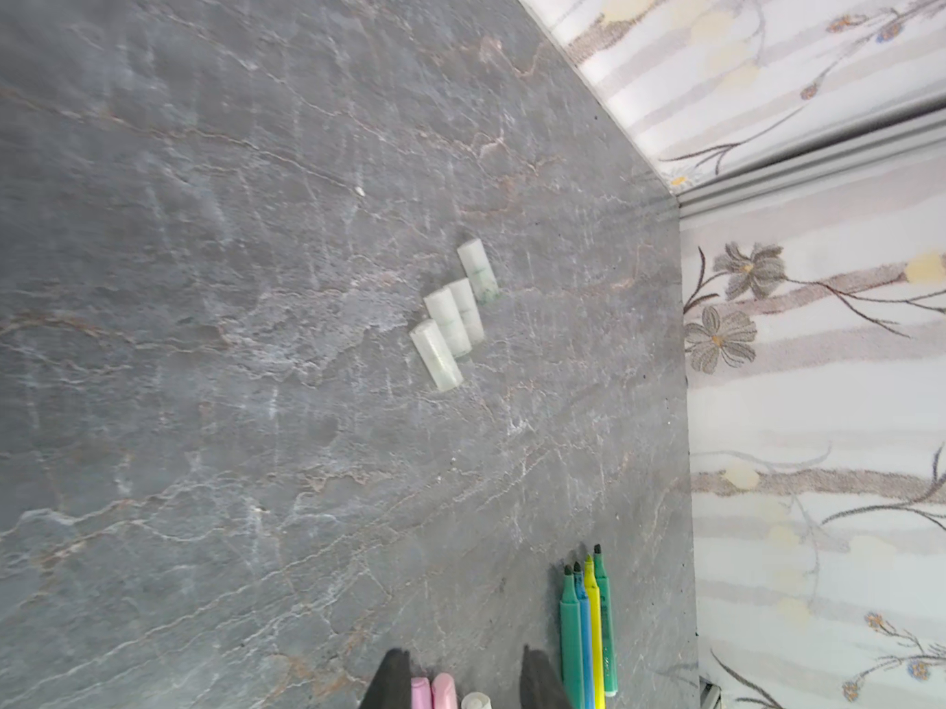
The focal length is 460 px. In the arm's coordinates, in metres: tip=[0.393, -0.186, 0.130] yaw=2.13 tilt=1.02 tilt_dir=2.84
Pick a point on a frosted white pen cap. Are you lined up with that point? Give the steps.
Frosted white pen cap: at (424, 335)
Spot straight below the gripper: (211, 585)
Offset right in the image ≈ 0.095 m
Offset up in the image ≈ 0.105 m
Image right, in the arm's axes = (cos(yaw), sin(yaw)) = (cos(2.13), sin(2.13)) = (-0.531, 0.848)
Image up, in the arm's axes = (-sin(yaw), cos(yaw)) = (-0.848, -0.531)
Move = offset right × image right + offset up × image up = 0.095 × (-0.531, 0.848) + 0.105 × (-0.848, -0.531) = (-0.139, 0.025) m
Goal = tip + move = (0.393, -0.186) + (-0.139, 0.025) = (0.254, -0.161) m
Length of the move = √((-0.139)² + 0.025²) = 0.141 m
Lined up (within 0.02 m)? 0.141 ≥ 0.02, so no
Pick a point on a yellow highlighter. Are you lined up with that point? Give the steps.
Yellow highlighter: at (589, 570)
Spot straight below the gripper: (211, 585)
Offset right in the image ≈ 0.296 m
Offset up in the image ≈ -0.039 m, after correcting for the viewing angle (in raw pixels, the point is above the landing spot)
Image right, in the arm's axes = (cos(yaw), sin(yaw)) = (cos(2.13), sin(2.13)) = (-0.531, 0.848)
Image up, in the arm's axes = (-sin(yaw), cos(yaw)) = (-0.848, -0.531)
Move = offset right × image right + offset up × image up = 0.296 × (-0.531, 0.848) + (-0.039) × (-0.848, -0.531) = (-0.124, 0.272) m
Goal = tip + move = (0.393, -0.186) + (-0.124, 0.272) = (0.269, 0.086) m
Length of the move = √((-0.124)² + 0.272²) = 0.299 m
Lined up (within 0.02 m)? 0.299 ≥ 0.02, so no
